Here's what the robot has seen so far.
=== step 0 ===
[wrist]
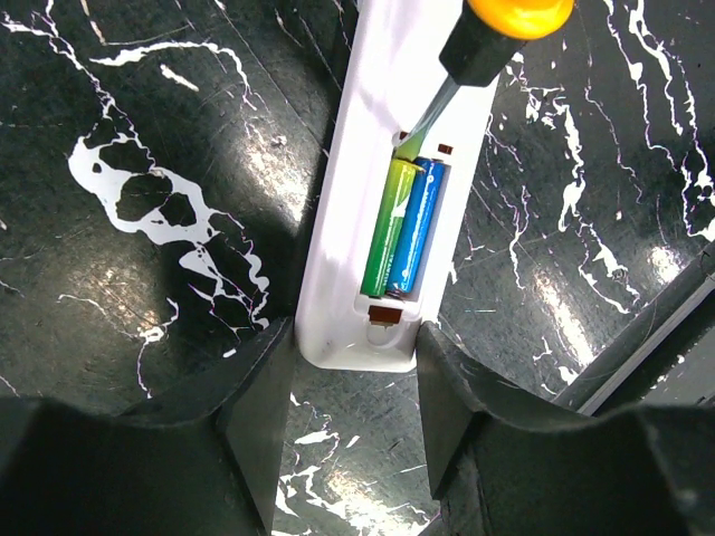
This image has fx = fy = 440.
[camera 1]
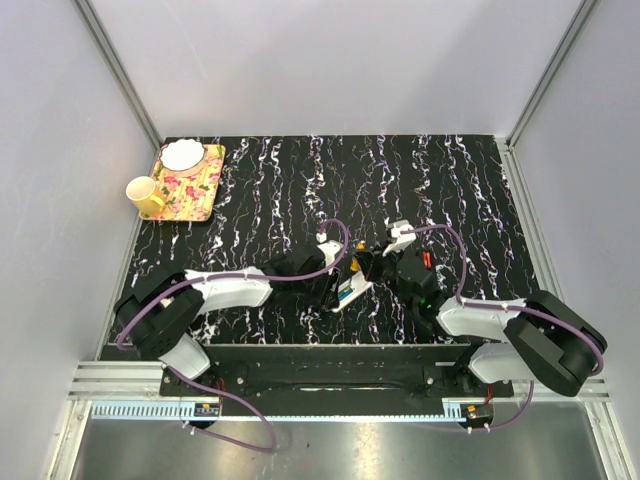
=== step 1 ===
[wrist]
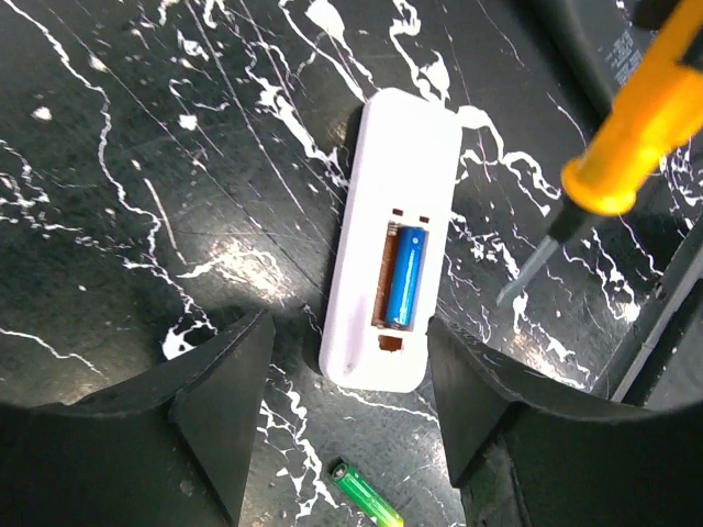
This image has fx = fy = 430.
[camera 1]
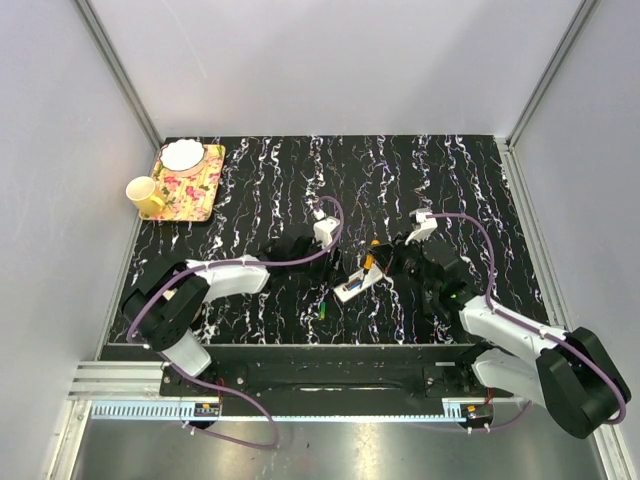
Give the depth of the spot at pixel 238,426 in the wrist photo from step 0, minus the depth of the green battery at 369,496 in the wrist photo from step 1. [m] -0.112 m
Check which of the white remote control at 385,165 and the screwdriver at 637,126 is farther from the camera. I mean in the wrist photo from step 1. the white remote control
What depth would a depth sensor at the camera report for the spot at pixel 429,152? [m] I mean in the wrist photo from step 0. 0.133 m
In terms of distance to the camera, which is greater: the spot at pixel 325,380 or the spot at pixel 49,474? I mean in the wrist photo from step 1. the spot at pixel 325,380
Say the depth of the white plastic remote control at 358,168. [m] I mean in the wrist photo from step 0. 0.129 m
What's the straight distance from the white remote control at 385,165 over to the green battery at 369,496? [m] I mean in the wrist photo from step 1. 0.148 m
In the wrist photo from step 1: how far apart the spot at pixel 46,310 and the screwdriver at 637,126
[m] 0.188 m
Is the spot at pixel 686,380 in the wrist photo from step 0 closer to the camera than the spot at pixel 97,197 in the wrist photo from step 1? no
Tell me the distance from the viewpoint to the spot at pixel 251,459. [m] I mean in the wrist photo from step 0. 0.089 m
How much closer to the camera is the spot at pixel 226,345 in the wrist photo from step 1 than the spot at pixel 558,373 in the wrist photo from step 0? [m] 0.095 m
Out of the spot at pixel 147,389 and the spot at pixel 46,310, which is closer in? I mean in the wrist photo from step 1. the spot at pixel 147,389
